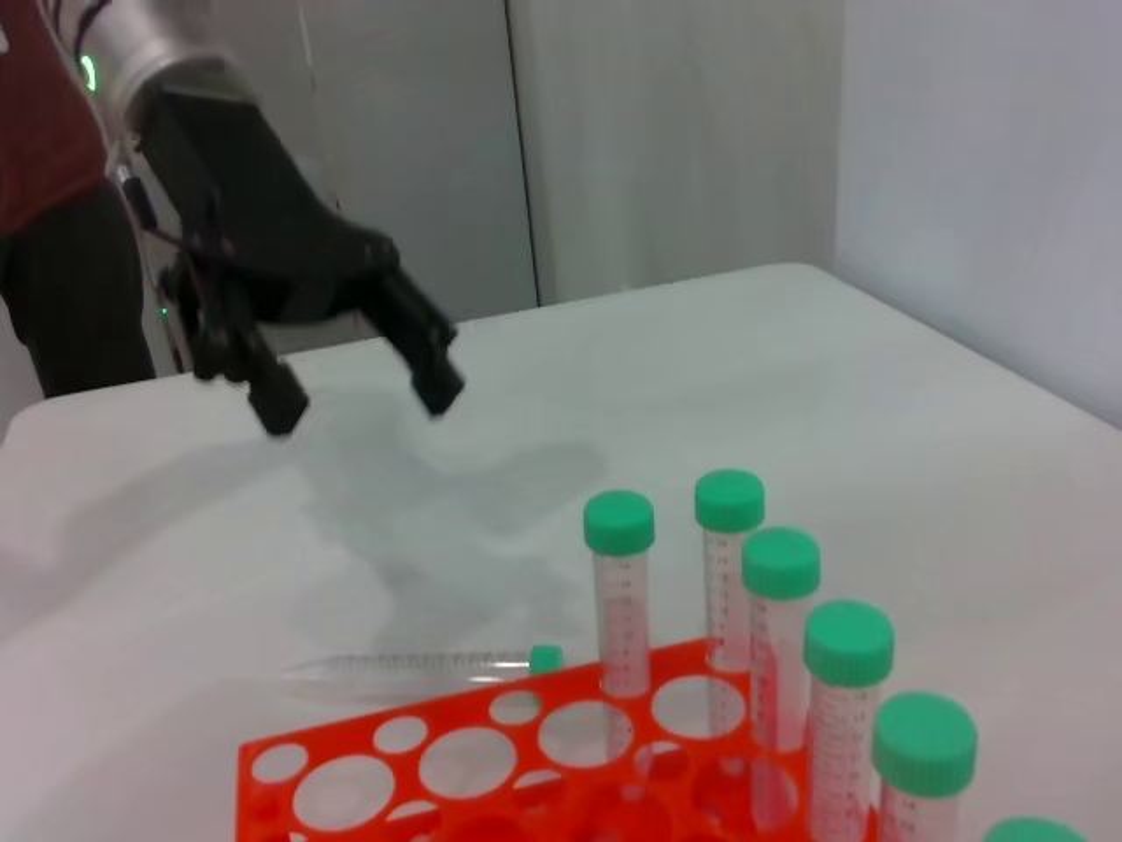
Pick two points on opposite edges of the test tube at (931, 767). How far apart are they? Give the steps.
Physical size ≈ 2.0 cm
Opposite edges: (875, 767), (973, 767)
Size in pixels = 973 - 875 = 98 px
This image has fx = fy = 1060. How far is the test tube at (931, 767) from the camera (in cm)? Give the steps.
Depth = focal length · physical size / size in pixels = 1060 · 2.0 / 98 = 21.6 cm
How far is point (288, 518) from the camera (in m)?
0.563
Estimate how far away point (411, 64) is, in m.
2.044
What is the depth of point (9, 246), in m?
1.295
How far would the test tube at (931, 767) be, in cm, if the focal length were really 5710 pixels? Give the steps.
Depth = focal length · physical size / size in pixels = 5710 · 2.0 / 98 = 116.5 cm
